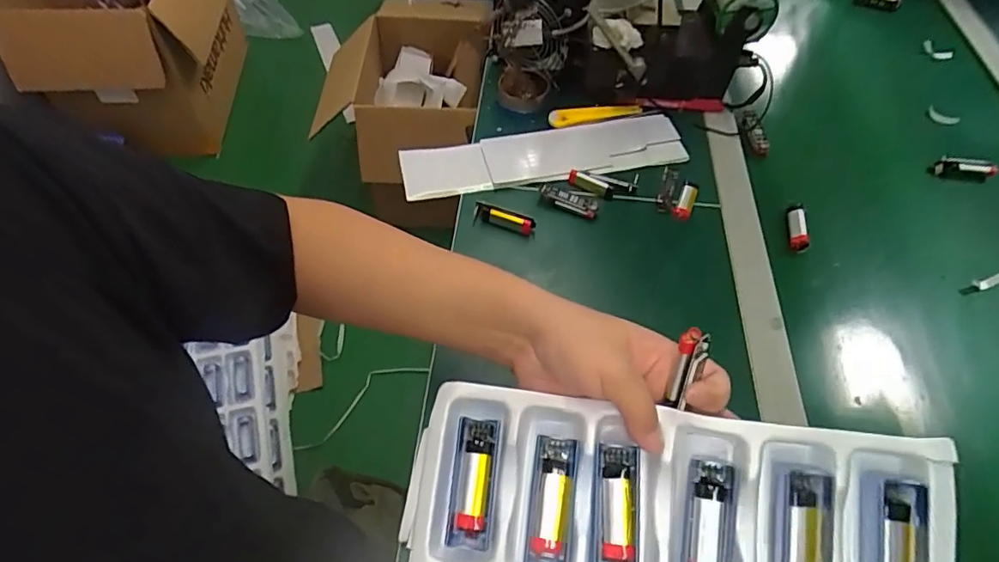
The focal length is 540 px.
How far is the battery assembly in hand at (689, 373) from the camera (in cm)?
33.4
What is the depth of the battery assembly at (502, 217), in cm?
57.9
